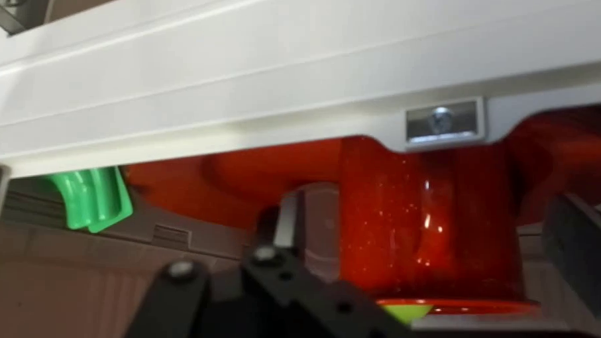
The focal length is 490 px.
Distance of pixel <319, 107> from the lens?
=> 0.134 metres.
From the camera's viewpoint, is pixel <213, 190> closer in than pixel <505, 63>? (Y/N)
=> N.
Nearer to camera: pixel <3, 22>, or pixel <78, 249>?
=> Pixel <3, 22>.
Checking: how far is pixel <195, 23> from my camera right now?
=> 0.168 metres.
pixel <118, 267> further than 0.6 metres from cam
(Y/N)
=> N.
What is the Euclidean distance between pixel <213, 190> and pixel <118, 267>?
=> 0.079 metres.
